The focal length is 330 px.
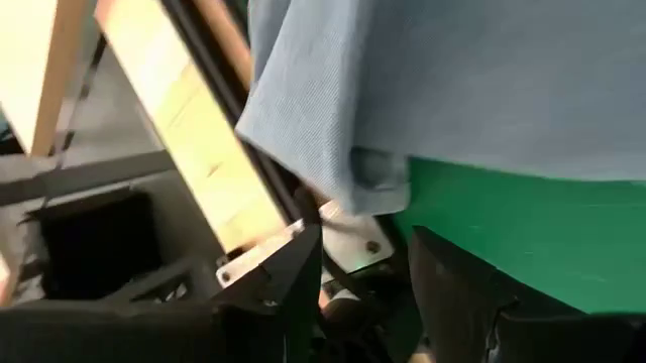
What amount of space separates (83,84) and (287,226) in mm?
2399

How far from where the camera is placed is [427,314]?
0.292 ft

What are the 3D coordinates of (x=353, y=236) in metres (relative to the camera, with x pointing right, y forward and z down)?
(0.018, 0.217, 0.034)

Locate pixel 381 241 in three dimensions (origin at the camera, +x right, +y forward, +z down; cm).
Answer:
(3.5, 20.8, 3.6)

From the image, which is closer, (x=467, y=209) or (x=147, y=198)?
(x=467, y=209)

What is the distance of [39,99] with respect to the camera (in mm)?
435

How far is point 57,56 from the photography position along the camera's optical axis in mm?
394

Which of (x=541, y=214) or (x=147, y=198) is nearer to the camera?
(x=541, y=214)

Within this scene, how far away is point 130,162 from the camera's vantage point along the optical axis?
1466 millimetres

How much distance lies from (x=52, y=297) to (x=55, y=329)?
7.332 ft

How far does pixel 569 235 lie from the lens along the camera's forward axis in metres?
0.170

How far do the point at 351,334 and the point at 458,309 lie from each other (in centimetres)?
11.4

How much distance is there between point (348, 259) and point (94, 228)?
1976mm

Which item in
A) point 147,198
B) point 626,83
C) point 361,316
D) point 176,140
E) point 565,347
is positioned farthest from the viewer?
point 147,198

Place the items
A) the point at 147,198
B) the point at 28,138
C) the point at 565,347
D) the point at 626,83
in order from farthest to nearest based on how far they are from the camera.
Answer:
the point at 147,198, the point at 28,138, the point at 626,83, the point at 565,347

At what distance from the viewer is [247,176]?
28.9cm

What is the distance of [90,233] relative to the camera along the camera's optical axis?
5.661 ft

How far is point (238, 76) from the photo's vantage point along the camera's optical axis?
0.254 meters

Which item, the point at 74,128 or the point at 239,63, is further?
the point at 74,128

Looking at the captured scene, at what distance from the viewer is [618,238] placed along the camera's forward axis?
159 millimetres

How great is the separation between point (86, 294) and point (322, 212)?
80.12 inches

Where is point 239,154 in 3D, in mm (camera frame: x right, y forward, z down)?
(-75, 286, -26)

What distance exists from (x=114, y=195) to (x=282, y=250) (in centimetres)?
214.1
